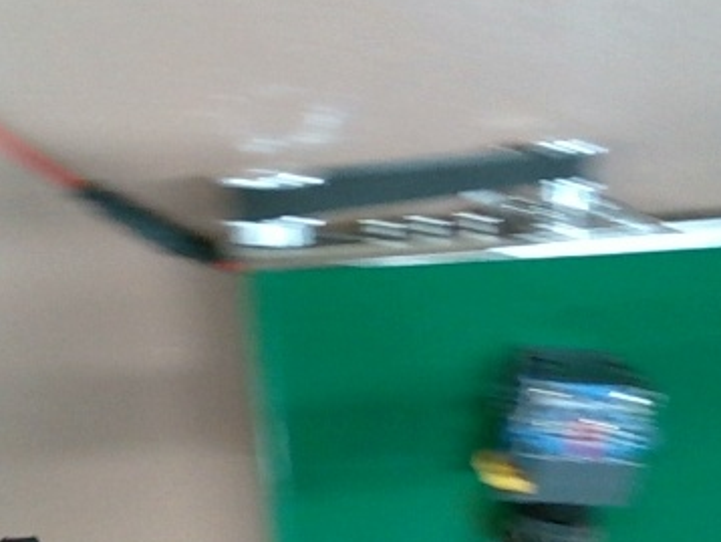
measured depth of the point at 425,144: 0.296 meters
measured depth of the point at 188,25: 0.276 meters
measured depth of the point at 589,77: 0.295 meters
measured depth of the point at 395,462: 0.257 meters
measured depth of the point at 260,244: 0.237 meters
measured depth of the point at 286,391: 0.248 meters
